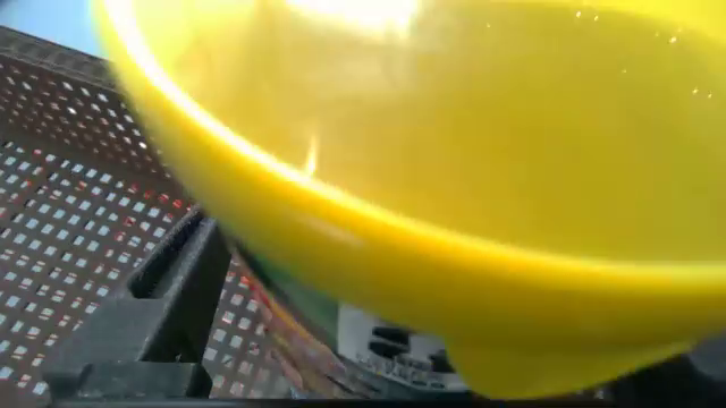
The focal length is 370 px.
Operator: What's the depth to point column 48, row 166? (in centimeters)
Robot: 25.0 centimeters
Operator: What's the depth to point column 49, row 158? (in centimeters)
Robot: 25.1 centimeters
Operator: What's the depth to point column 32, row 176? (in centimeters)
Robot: 24.7 centimeters
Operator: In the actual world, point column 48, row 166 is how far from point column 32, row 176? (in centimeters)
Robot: 1.1 centimeters
